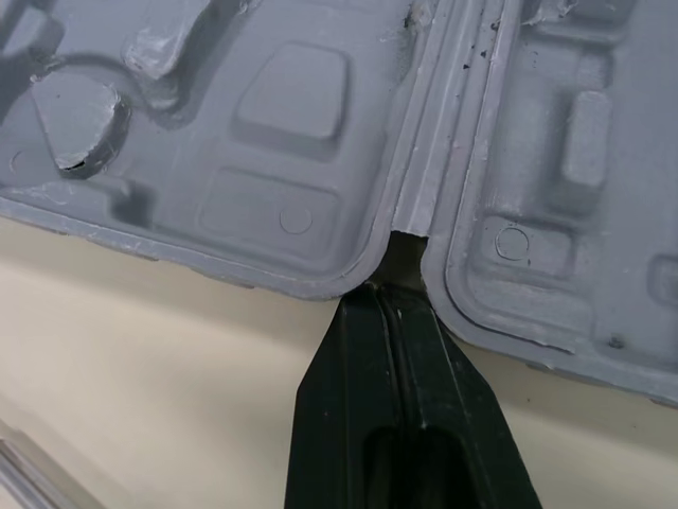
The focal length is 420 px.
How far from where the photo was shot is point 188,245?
0.320ft

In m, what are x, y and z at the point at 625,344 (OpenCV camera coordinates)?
(0.060, 0.018, 0.086)

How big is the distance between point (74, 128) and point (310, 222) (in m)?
0.069

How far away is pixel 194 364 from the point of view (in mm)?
103

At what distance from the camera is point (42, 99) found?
11.4cm

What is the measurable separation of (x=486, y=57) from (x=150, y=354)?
0.108 meters

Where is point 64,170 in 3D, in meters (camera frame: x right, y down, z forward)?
(-0.071, -0.022, 0.106)

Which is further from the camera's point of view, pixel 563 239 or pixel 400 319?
pixel 563 239

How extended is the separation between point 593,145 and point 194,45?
4.16 inches

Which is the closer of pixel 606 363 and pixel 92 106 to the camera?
pixel 606 363

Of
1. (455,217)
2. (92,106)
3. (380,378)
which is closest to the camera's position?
(380,378)

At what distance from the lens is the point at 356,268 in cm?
8.1

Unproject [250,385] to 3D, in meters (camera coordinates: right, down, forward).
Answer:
(-0.021, 0.031, 0.100)

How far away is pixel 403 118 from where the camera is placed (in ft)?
0.306

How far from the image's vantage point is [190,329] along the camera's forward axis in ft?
0.337

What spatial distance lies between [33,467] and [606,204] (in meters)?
0.150

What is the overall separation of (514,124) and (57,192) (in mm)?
114

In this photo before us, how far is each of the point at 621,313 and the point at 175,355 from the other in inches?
4.07

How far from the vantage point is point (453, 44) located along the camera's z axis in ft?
0.312

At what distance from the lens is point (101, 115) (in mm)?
110

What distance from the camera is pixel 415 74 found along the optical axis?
3.76 inches

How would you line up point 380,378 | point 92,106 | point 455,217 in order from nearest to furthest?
1. point 380,378
2. point 455,217
3. point 92,106

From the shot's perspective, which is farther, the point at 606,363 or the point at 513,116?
the point at 513,116
